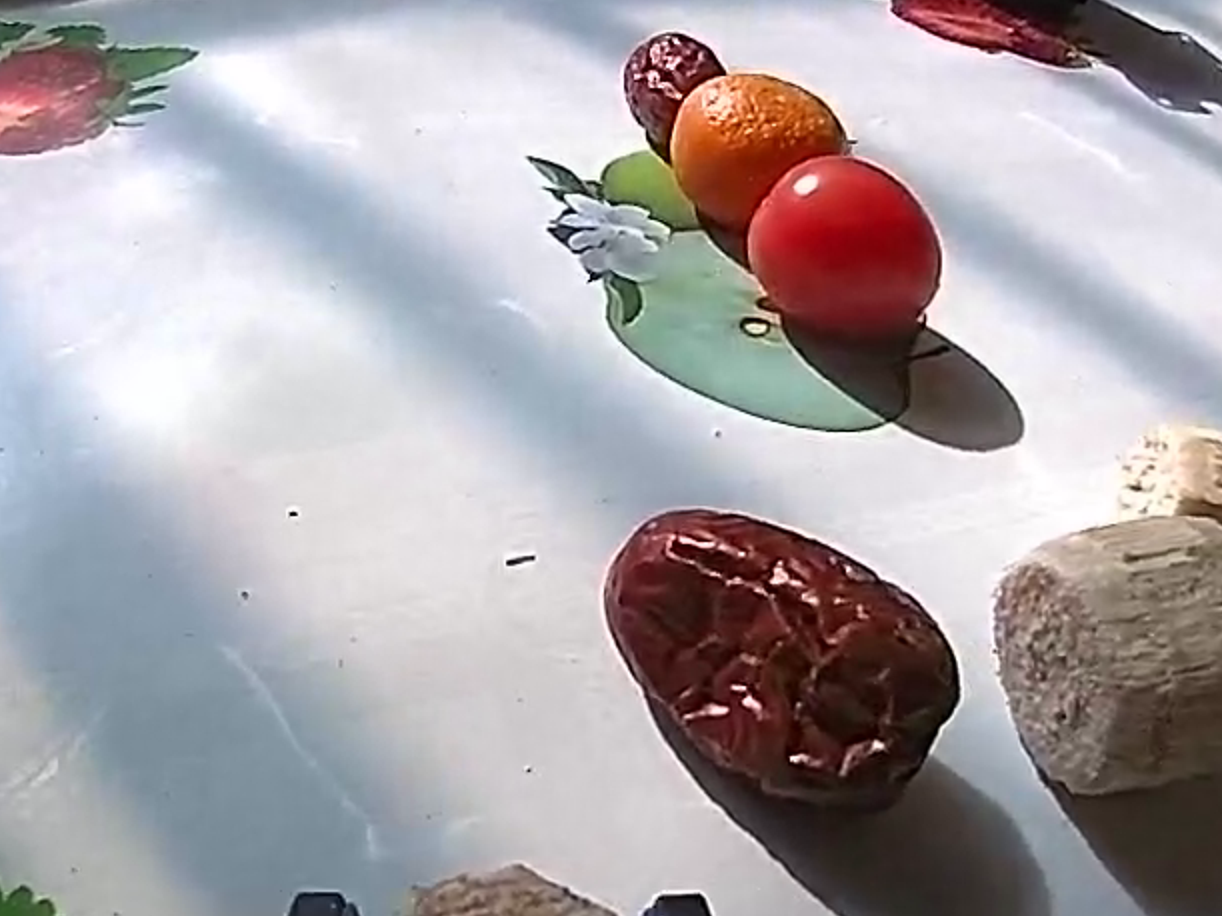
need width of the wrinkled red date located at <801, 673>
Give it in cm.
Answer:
The width across the wrinkled red date located at <801, 673> works out to 2.8cm.
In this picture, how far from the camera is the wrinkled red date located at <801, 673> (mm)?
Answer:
From where the picture was taken, the wrinkled red date located at <801, 673> is about 129mm away.
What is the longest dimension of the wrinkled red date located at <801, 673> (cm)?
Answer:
Tip to tip, the wrinkled red date located at <801, 673> measures about 4.2cm.
